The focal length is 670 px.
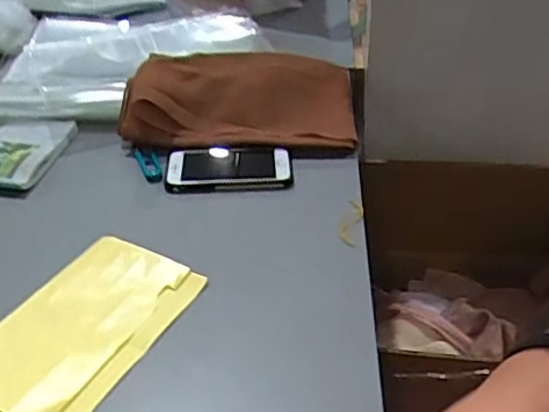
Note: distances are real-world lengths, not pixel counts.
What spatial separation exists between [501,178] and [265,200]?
40.7 centimetres

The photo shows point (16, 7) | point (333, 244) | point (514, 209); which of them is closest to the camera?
point (333, 244)

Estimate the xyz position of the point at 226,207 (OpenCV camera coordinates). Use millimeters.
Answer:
(-48, 1, 672)

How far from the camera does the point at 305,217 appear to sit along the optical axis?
665 millimetres

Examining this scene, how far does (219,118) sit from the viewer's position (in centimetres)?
75.7

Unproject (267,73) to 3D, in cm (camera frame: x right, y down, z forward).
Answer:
(-0.8, -15.1, 76.0)

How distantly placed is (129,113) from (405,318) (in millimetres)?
498

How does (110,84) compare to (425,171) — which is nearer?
(110,84)

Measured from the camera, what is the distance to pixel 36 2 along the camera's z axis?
946 millimetres

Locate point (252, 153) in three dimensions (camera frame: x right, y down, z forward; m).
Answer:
(-0.023, -0.055, 0.702)

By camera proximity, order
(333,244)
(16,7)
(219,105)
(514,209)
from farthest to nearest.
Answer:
(514,209), (16,7), (219,105), (333,244)

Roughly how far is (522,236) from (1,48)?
80.8 centimetres

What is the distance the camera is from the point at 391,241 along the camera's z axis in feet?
3.554

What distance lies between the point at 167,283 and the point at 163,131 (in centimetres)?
20.3

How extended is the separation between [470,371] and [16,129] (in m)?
0.562

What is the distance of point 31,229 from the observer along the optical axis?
27.18 inches

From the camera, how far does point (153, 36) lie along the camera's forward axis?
917 mm

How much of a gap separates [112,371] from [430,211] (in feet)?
2.072

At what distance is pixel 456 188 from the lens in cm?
95.5

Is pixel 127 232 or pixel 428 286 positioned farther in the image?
pixel 428 286

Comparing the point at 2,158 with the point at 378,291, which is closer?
the point at 2,158

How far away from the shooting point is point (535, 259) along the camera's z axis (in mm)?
998

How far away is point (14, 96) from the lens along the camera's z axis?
0.781 metres
